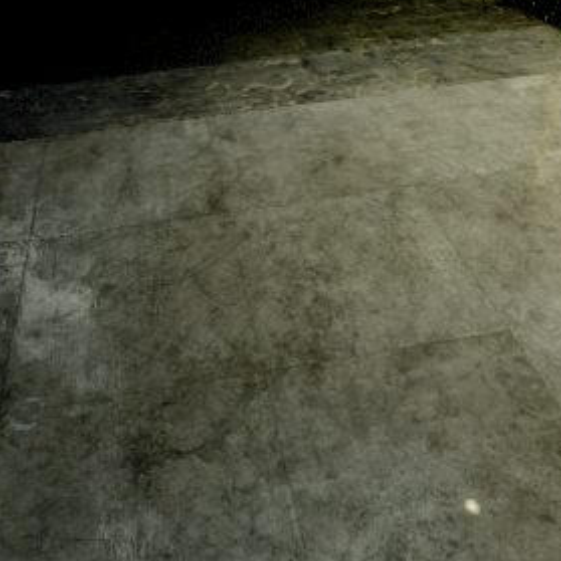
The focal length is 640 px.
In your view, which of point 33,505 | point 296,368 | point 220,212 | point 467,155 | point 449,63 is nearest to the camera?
point 33,505

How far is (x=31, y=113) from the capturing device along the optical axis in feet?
20.6

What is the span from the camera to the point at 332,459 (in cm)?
292

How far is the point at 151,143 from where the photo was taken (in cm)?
470

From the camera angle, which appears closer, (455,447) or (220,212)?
(455,447)

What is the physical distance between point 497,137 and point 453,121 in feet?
1.16

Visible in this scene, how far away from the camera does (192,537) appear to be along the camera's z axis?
2.69m

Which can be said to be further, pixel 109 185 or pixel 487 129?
pixel 487 129

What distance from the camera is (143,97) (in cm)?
647

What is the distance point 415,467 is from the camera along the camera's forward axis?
2896mm

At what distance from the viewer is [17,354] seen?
331 cm

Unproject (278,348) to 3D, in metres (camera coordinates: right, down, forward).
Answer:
(-0.02, 0.31, 3.33)

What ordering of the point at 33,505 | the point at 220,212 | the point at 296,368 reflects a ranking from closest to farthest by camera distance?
the point at 33,505 → the point at 296,368 → the point at 220,212

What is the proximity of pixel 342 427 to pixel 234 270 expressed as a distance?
3.68 feet

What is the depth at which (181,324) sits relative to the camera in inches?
136

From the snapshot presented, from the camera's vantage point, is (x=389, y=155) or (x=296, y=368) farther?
(x=389, y=155)

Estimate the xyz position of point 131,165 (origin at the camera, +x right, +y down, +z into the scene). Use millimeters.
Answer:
(-1077, -835, 4497)

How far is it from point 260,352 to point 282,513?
79cm

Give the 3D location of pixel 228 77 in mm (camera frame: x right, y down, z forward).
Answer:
(-582, -2249, 6790)

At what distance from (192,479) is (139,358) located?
0.70 metres

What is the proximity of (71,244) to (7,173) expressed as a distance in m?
1.03

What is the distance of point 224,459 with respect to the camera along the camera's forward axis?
2.92 meters

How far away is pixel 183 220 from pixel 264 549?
204 cm
